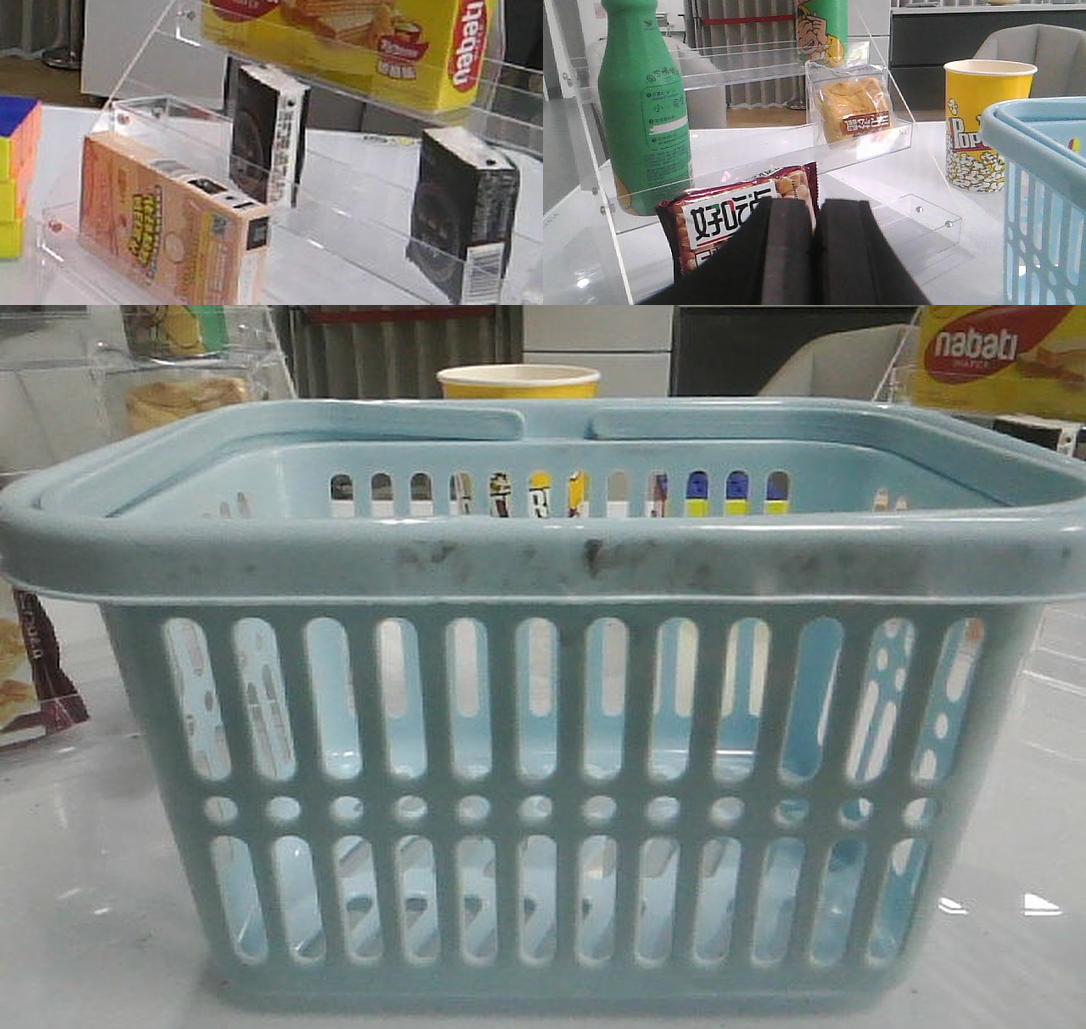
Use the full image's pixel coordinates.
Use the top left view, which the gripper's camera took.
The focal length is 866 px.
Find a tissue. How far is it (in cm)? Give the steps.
Location: (462, 214)
Edges: (451, 304), (473, 135)
Apparent size = sqrt((473 - 451)**2 + (304 - 135)**2) = 170 px
Real size ~ 8.1 cm
Depth = focal length * real size / apparent size = 866 * 8.1 / 170 = 41.3 cm
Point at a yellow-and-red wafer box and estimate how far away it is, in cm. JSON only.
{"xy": [348, 2], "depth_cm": 50.3}
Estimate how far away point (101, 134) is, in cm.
57.6
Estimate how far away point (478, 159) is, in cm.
39.6
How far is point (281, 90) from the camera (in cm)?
48.7
